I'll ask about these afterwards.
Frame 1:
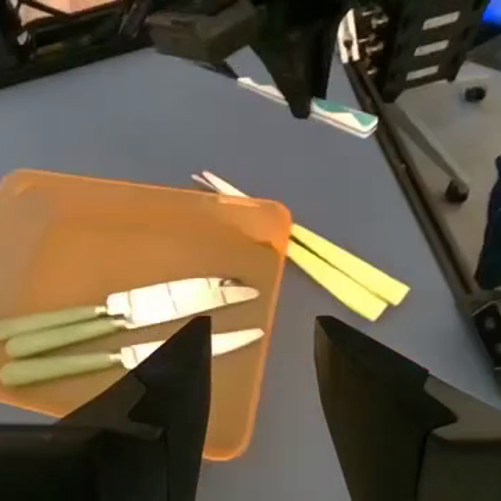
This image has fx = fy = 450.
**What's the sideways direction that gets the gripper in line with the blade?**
Left

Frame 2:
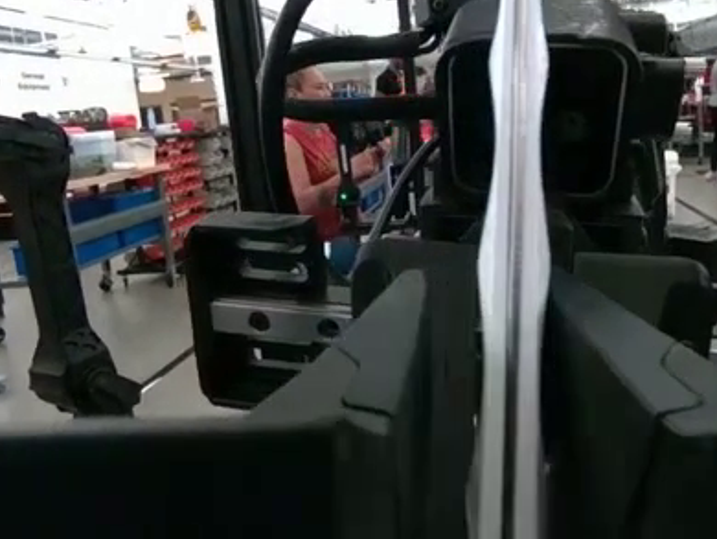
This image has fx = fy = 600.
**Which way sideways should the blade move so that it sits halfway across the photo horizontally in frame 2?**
Left

